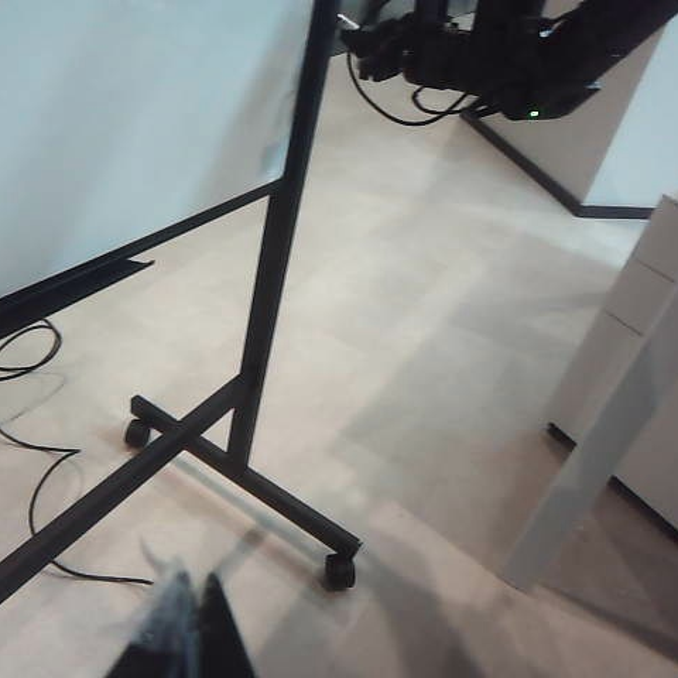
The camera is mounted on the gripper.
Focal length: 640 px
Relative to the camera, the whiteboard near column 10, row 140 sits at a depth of 47 centimeters.
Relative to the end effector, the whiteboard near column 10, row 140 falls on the left.
